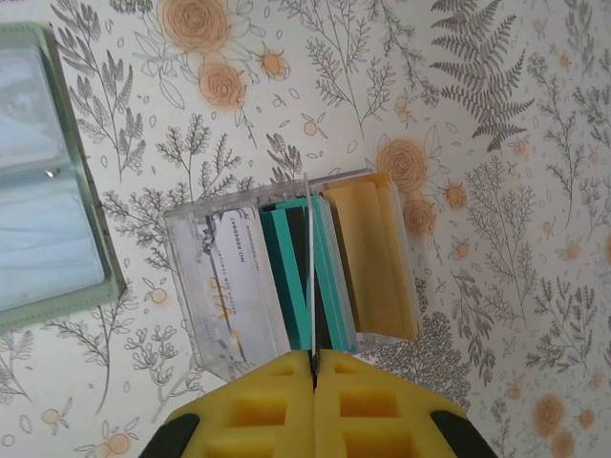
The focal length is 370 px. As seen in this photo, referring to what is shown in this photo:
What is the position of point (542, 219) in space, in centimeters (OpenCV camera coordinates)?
(21.4, -0.8, 33.7)

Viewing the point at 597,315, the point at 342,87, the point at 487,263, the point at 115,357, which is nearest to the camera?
the point at 115,357

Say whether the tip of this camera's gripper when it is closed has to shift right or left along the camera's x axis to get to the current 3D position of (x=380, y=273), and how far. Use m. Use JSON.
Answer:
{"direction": "right", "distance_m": 0.038}

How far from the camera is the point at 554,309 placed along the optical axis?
347 millimetres

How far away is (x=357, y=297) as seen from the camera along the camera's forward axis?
0.701 feet

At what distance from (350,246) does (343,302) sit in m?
0.032

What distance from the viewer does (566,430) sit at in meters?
0.361

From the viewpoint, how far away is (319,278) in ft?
0.657

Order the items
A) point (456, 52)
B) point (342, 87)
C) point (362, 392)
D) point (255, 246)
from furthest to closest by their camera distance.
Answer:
point (456, 52), point (342, 87), point (255, 246), point (362, 392)

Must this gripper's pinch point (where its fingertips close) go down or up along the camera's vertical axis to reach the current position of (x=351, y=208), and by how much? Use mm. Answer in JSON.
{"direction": "up", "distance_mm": 47}

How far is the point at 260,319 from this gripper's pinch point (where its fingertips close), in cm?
11.4

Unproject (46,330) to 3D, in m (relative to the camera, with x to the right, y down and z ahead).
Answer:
(-0.150, 0.058, 0.211)

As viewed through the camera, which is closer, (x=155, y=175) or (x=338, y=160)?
(x=155, y=175)

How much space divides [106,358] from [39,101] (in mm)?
151

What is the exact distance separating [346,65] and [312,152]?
6.8 centimetres

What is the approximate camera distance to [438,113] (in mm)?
294

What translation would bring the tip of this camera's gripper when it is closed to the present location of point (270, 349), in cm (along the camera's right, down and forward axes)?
(-2.2, 3.1, 11.1)

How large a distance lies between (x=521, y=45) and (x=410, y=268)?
25.3 cm

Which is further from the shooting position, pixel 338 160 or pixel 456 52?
pixel 456 52

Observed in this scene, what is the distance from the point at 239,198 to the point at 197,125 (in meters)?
0.053

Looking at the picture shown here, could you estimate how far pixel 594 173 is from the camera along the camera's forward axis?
0.356 metres

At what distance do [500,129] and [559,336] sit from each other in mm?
206

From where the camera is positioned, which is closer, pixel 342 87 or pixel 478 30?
pixel 342 87

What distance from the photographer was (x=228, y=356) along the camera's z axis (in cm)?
22.4

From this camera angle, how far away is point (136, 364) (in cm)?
22.8

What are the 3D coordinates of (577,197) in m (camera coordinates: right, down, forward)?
(0.256, -0.029, 0.351)

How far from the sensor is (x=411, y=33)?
28.2 centimetres
